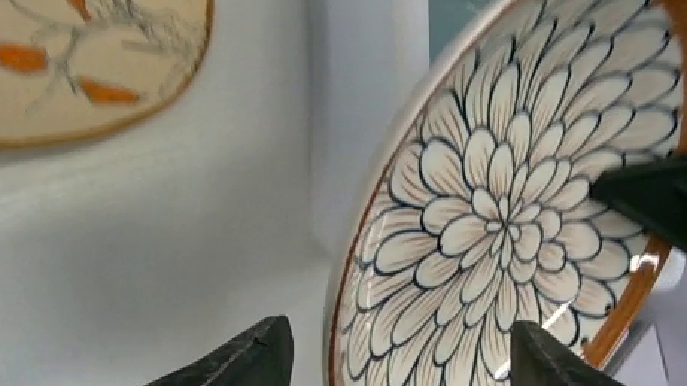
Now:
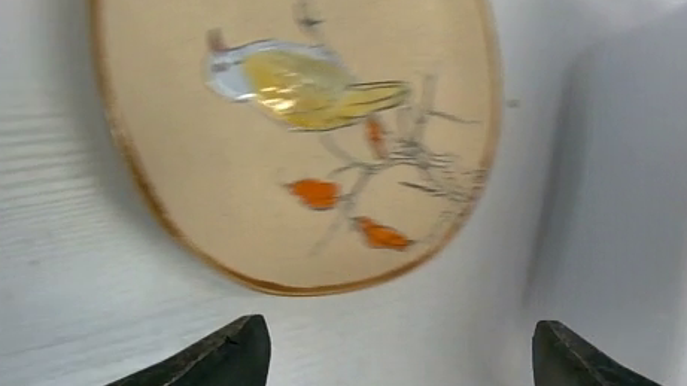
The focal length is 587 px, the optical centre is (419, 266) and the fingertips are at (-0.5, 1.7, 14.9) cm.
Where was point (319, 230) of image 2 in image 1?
[32, 91]
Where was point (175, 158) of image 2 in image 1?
out of view
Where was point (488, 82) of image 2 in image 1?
out of view
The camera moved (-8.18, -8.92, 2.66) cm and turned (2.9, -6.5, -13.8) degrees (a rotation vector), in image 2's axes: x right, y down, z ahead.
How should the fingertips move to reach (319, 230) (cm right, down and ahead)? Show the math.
Same point in image 1: (32, 91)
Lens distortion: small
Corrected for the turn = (32, 91) rotated by (-2.9, 6.5, 13.8) degrees = (170, 59)
Parallax in y = 59 - 230 = -171 px
Pixels from centre = 59 - 266 = -207 px
Depth = (focal length · move down - pixels from centre · move ahead) / parallax = (587 · (-8.92) - (-207) · 2.66) / (-171) = (-5236.04 - (-550.62)) / (-171) = -4685.42 / (-171) = 27.4 cm
Right of the camera = (x - centre x) · depth / focal length = (319 - 419) · 27.4 / 587 = -4.7 cm
Down from the camera = (y - centre y) · depth / focal length = (230 - 266) · 27.4 / 587 = -1.7 cm
From the fingertips = (right, down, depth) - fingertips = (-4.7, -1.7, 27.4) - (-0.5, 1.7, 14.9) = (-4.2, -3.4, 12.5) cm
Would closing now pinch that exact spot? no
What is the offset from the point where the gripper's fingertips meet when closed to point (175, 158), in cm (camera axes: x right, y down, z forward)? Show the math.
Same point in image 1: out of view, so can't triangulate
Estimated depth ≈ 21.8 cm
Right of the camera = (x - centre x) · depth / focal length = (175 - 419) · 21.8 / 587 = -9.1 cm
Down from the camera = (y - centre y) · depth / focal length = (158 - 266) · 21.8 / 587 = -4.0 cm
From the fingertips = (right, down, depth) - fingertips = (-9.1, -4.0, 21.8) - (-0.5, 1.7, 14.9) = (-8.6, -5.7, 6.9) cm
Would closing now pinch that exact spot? no
